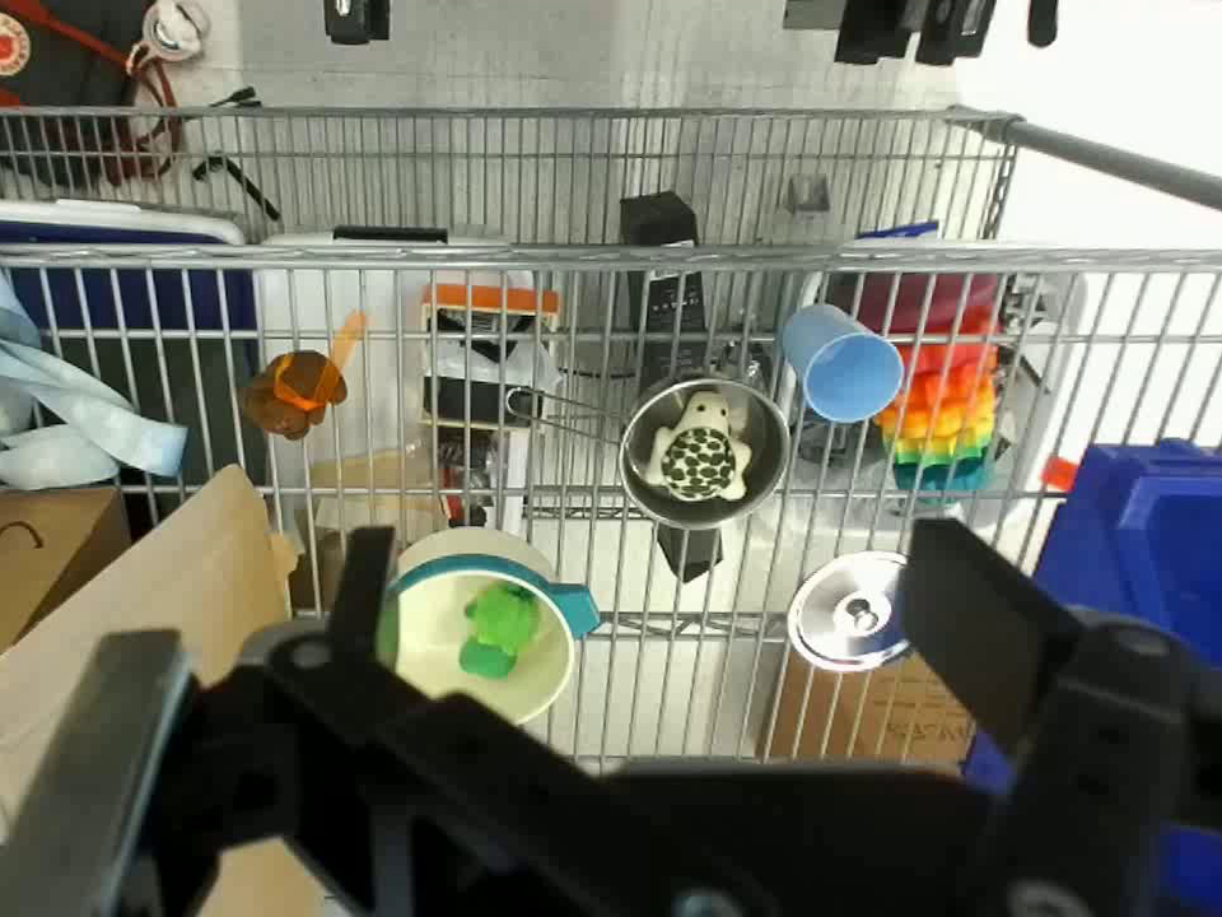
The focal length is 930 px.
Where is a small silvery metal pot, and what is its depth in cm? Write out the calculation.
Pixel: (774, 446)
Endpoints: (645, 390), (654, 518)
Size in pixels = √((654 - 645)² + (518 - 390)²) = 128 px
Real size ≈ 7.9 cm
Depth = focal length · real size / size in pixels = 930 · 7.9 / 128 = 57.4 cm
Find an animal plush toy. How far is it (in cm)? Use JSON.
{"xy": [703, 456], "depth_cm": 57.0}
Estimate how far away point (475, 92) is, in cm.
118.4
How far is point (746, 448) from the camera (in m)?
0.575
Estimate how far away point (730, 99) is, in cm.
118.8
